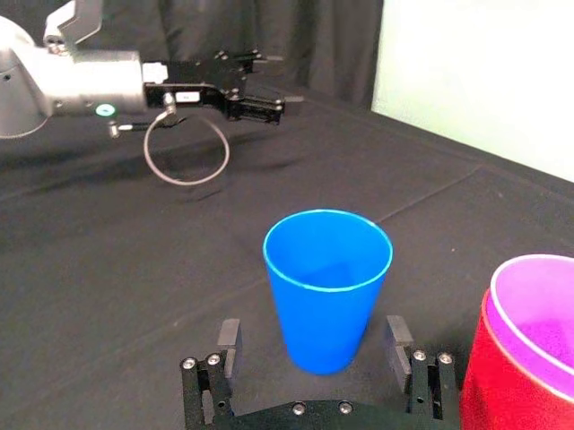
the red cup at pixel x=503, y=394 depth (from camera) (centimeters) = 13.4
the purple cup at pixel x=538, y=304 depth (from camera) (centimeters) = 16.3
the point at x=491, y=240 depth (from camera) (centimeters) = 30.9
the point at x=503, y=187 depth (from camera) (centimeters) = 38.4
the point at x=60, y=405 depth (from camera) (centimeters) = 19.4
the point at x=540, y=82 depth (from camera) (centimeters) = 62.9
